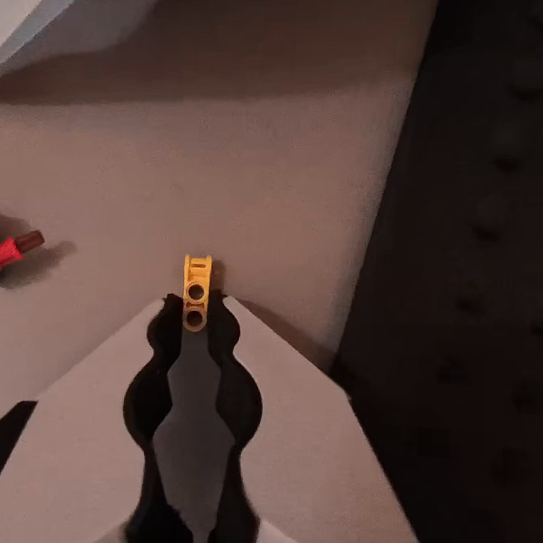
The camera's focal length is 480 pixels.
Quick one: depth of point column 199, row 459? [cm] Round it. The camera is 14 centimeters from point column 199, row 459.
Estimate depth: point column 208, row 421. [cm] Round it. Looks like 15 centimeters.
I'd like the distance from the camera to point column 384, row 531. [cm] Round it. I'd say 7 centimeters.
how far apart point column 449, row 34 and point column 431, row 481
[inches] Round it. Looks like 6 inches.
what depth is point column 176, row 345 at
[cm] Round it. I'd estimate 13 centimeters.
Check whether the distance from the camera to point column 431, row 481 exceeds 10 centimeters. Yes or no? No
